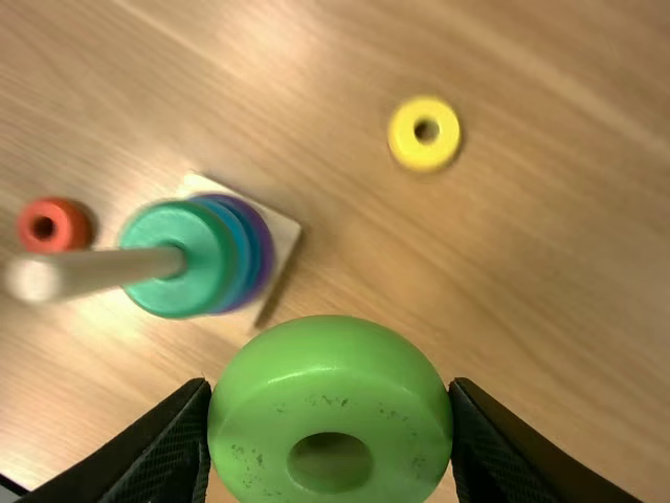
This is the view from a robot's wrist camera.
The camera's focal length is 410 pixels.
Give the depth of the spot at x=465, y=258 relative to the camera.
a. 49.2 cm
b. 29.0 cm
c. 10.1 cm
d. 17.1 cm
b
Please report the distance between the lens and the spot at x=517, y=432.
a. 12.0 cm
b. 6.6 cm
b
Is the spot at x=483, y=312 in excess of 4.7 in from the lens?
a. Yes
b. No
a
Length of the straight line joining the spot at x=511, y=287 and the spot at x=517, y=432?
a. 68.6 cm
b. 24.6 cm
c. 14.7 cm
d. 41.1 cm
b
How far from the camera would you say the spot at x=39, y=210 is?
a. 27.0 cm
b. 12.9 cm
a
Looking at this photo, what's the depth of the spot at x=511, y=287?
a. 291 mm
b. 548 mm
a
